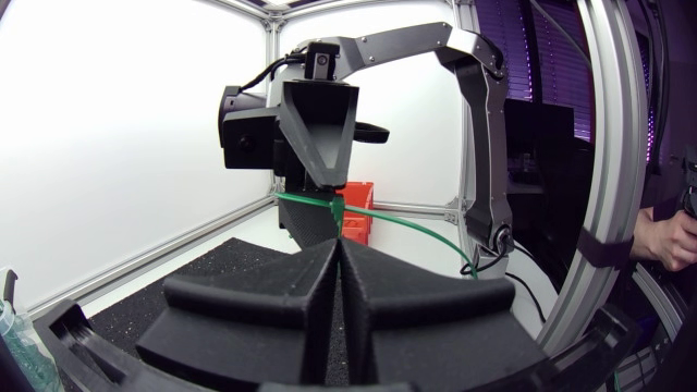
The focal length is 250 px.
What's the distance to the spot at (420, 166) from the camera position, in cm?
78.8cm

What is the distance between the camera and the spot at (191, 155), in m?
0.633m

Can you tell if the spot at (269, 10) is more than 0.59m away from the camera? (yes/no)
yes

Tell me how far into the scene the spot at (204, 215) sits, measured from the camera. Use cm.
68.8cm

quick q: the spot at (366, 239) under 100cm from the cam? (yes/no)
yes

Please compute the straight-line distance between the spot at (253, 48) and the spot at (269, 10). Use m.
0.176m

